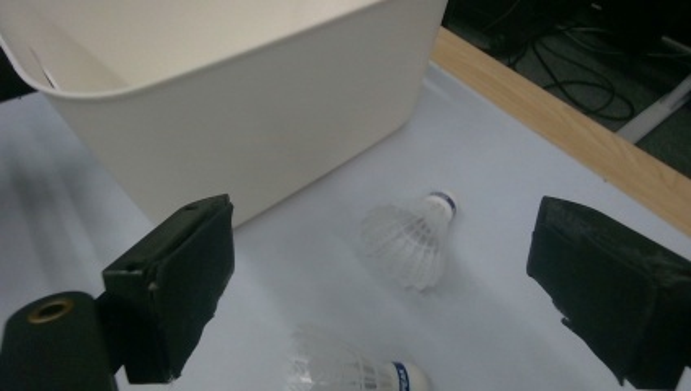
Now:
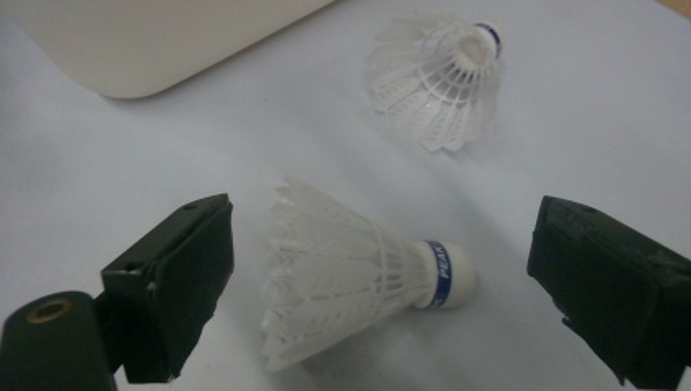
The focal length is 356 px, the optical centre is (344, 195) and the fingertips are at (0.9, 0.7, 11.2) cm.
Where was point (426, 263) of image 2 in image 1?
[392, 381]
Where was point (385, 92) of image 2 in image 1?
[373, 239]
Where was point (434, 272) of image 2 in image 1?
[397, 389]
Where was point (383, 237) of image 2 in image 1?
[364, 365]
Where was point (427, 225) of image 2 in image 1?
[399, 345]
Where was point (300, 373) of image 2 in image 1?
out of view
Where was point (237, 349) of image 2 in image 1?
out of view
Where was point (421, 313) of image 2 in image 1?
out of view
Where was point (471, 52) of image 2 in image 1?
[435, 211]
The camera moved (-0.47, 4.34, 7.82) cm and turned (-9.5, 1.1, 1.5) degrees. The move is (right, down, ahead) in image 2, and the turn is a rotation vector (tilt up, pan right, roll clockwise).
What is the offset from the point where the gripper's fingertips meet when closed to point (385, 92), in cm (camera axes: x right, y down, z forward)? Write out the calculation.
Match in image 1: (373, 239)
Lens distortion: small
Without the rotation = (373, 239) rotated by (9.5, -1.1, -1.5) degrees = (366, 179)
Parallax in y = 179 - 92 = 87 px
Pixels from centre = 179 - 195 = -16 px
Depth = (focal length * move down - pixels from centre * move ahead) / parallax = (356 * 4.34 - (-16) * 7.82) / 87 = (1545.04 - (-125.12)) / 87 = 1670.16 / 87 = 19.2 cm
Right of the camera = (x - centre x) * depth / focal length = (385 - 344) * 19.2 / 356 = 2.2 cm
Down from the camera = (y - centre y) * depth / focal length = (92 - 195) * 19.2 / 356 = -5.6 cm
Offset = (right, down, depth) - fingertips = (2.2, -5.6, 19.2) - (0.9, 0.7, 11.2) = (1.3, -6.3, 8.0) cm
Would closing now pinch that exact spot? no
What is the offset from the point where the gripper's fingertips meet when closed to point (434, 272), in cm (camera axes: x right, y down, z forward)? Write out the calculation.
Match in image 1: (397, 389)
Lens distortion: small
Without the rotation = (397, 389) rotated by (9.5, -1.1, -1.5) degrees = (390, 317)
Parallax in y = 317 - 272 = 45 px
Pixels from centre = 317 - 195 = 122 px
Depth = (focal length * move down - pixels from centre * move ahead) / parallax = (356 * 4.34 - 122 * 7.82) / 45 = (1545.04 - 954.04) / 45 = 591 / 45 = 13.1 cm
Right of the camera = (x - centre x) * depth / focal length = (434 - 344) * 13.1 / 356 = 3.3 cm
Down from the camera = (y - centre y) * depth / focal length = (272 - 195) * 13.1 / 356 = 2.8 cm
Offset = (right, down, depth) - fingertips = (3.3, 2.8, 13.1) - (0.9, 0.7, 11.2) = (2.4, 2.1, 1.9) cm
Would closing now pinch that exact spot? no
